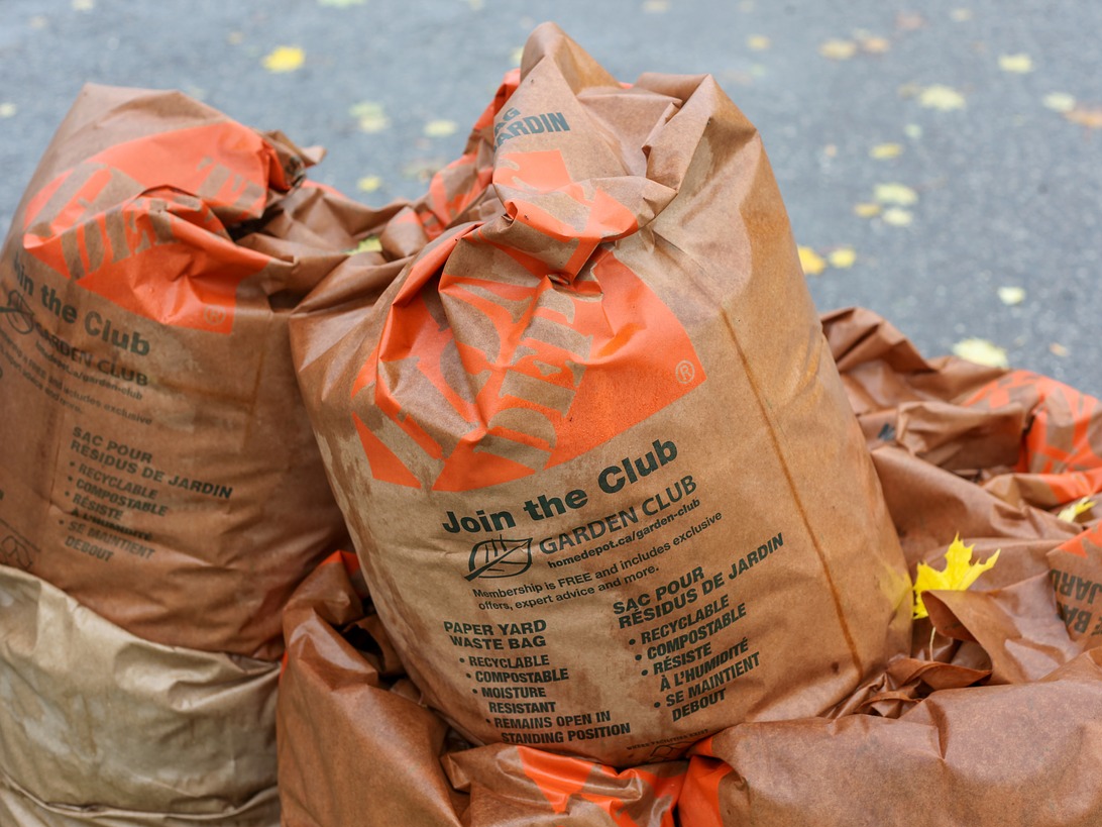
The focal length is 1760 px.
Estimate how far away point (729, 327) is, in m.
1.34
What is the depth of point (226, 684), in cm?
157.5
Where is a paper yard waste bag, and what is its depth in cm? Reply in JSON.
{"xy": [608, 433], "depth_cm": 130.1}
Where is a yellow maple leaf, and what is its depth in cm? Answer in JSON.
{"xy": [949, 575], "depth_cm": 155.9}
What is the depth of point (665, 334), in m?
1.31
